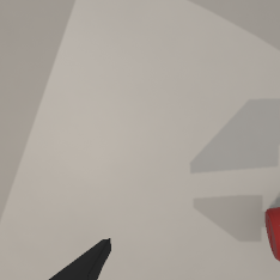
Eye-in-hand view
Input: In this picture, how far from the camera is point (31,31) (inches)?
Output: 8.6 inches
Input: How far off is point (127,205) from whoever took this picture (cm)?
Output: 23.1 centimeters
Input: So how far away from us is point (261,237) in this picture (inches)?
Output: 8.3 inches
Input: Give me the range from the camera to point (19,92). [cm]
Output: 23.0 centimeters
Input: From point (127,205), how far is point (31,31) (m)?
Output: 0.146 meters
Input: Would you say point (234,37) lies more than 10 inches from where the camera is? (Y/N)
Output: N
